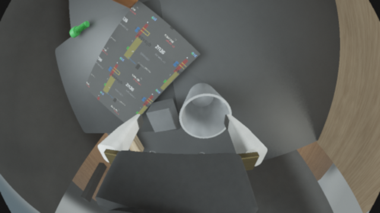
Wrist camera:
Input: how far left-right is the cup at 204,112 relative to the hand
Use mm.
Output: 35 mm to the right
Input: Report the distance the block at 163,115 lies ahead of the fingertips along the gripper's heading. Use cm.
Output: About 6.4 cm
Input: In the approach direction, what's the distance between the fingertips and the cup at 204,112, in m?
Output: About 0.087 m
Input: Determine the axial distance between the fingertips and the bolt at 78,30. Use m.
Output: About 0.090 m
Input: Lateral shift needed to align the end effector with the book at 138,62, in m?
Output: 0.084 m to the left
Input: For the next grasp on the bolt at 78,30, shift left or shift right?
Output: Left
